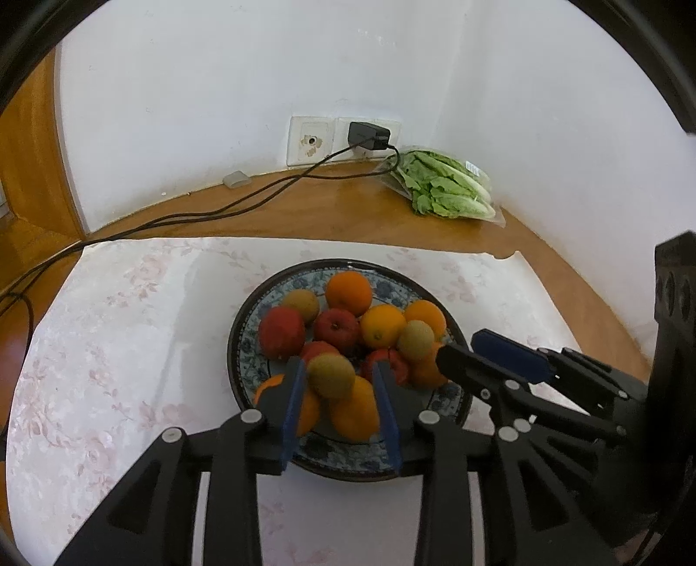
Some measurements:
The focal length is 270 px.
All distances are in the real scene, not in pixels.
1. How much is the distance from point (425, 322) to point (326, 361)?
2.8 inches
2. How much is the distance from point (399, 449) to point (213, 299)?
7.3 inches
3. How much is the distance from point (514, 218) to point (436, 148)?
10.4 inches
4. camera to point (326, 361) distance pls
5.1 inches
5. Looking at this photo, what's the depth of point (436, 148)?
22.7 inches
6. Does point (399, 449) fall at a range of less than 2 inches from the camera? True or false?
false
